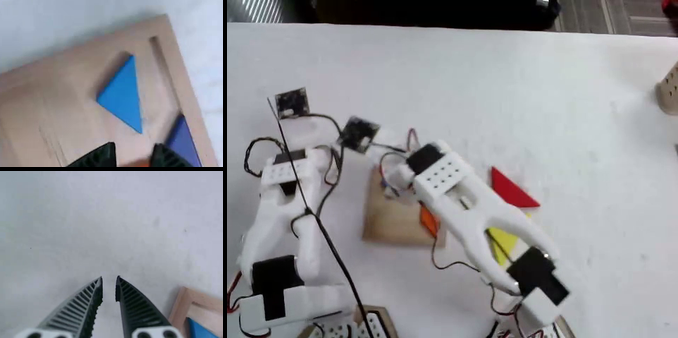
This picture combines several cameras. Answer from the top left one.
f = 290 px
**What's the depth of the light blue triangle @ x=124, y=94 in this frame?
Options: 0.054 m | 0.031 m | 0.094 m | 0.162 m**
0.162 m

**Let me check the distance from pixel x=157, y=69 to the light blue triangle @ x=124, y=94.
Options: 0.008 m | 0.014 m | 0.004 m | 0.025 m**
0.025 m

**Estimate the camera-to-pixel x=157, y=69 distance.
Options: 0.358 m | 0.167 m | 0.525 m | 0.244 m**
0.167 m

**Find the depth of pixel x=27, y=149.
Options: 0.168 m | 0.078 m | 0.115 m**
0.168 m

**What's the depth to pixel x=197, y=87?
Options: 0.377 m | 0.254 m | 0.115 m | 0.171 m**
0.171 m

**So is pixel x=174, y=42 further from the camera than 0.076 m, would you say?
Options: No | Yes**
Yes

